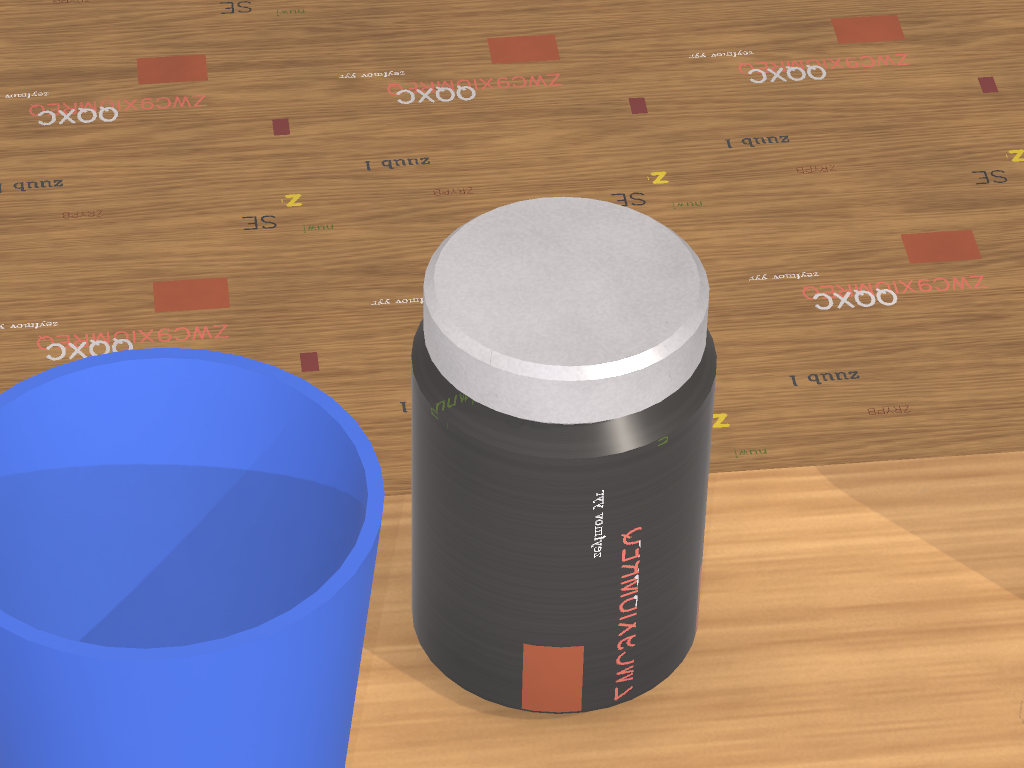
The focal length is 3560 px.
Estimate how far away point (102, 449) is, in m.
0.678
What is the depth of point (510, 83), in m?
2.215
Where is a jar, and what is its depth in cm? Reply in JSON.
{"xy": [560, 454], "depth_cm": 69.4}
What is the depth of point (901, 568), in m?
0.784
